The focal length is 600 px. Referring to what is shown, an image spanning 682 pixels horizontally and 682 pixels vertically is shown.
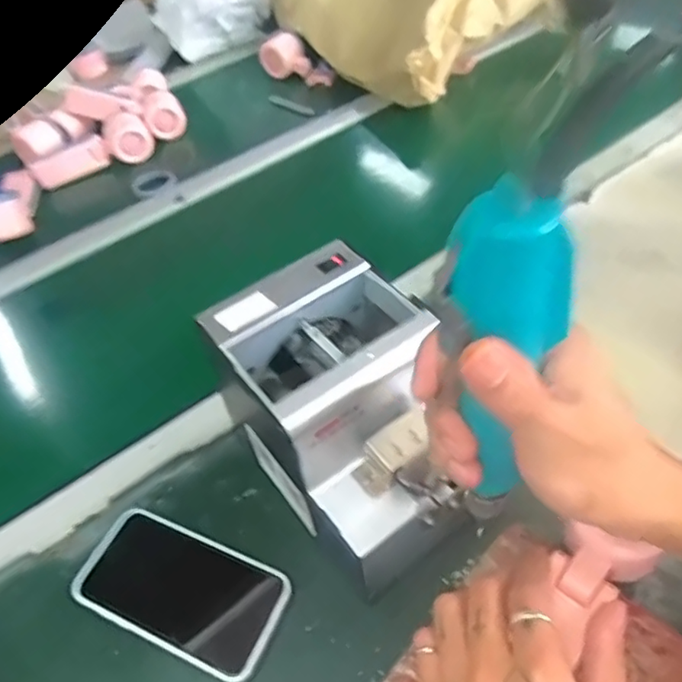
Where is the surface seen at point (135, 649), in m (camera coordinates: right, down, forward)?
(-0.137, 0.206, 0.402)

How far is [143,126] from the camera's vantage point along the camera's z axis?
0.869 meters

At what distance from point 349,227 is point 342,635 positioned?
0.641m

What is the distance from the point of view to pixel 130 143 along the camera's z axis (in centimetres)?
85.1

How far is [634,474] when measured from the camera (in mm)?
264

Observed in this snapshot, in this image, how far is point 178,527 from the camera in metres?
0.452

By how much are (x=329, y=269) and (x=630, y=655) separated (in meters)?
0.297

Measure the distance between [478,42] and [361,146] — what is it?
0.243 m

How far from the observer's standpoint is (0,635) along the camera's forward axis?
41.9 centimetres

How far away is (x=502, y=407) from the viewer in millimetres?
236

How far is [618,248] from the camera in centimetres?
59.7

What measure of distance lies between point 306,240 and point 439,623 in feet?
2.234

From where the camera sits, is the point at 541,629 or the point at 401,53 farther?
the point at 401,53

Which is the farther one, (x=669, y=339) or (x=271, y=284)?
(x=669, y=339)

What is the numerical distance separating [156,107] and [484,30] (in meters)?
0.490

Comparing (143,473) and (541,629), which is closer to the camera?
(541,629)

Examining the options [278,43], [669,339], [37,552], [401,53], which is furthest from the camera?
[278,43]

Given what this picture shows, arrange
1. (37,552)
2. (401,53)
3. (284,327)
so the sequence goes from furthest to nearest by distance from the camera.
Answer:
1. (401,53)
2. (37,552)
3. (284,327)

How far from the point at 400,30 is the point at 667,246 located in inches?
19.41

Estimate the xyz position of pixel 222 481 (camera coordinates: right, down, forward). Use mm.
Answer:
(-96, 114, 486)

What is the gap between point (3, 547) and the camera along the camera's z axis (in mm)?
472

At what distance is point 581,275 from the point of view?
58.1 centimetres

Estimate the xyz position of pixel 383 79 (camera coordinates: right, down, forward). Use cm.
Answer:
(6.1, -37.6, 86.4)
